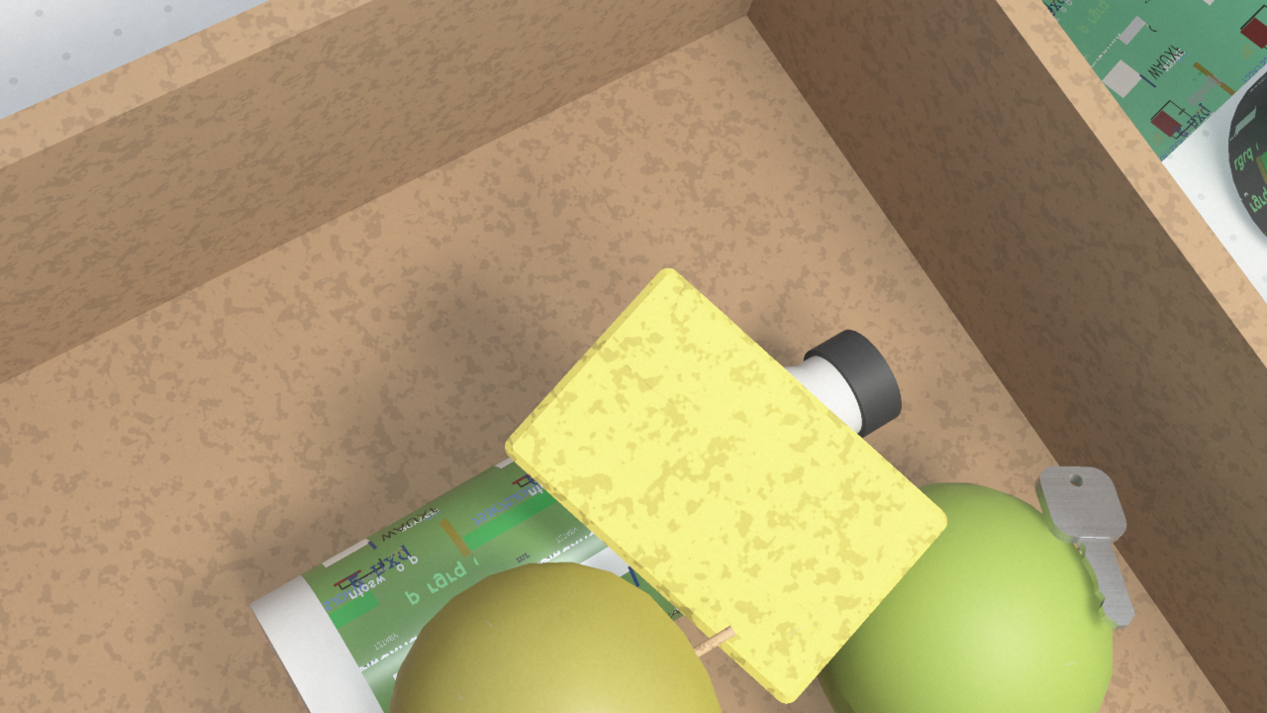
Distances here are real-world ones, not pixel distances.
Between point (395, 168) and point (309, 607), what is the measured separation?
0.148 metres

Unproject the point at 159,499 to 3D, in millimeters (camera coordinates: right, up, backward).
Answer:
(-136, -41, -452)

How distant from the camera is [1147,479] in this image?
45.7 cm

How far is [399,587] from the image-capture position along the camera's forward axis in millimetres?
394

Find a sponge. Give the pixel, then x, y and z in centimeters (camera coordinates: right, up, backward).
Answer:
(727,484), at (2.3, -3.1, -37.9)

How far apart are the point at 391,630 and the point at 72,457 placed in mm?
126

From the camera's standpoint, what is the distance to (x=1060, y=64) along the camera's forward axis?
1.331 feet

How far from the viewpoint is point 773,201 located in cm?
51.2

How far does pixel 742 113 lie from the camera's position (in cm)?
52.1

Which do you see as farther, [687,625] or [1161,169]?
[687,625]

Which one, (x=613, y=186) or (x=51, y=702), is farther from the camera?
(x=613, y=186)

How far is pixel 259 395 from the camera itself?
46.6 cm

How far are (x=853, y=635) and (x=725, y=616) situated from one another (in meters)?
0.046

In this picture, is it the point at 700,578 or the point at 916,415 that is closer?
the point at 700,578

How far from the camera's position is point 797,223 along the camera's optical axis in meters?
0.511

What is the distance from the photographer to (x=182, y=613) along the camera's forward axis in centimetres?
44.3

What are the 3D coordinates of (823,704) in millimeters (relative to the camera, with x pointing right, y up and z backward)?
(56, -102, -461)

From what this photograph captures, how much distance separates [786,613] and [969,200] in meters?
0.154
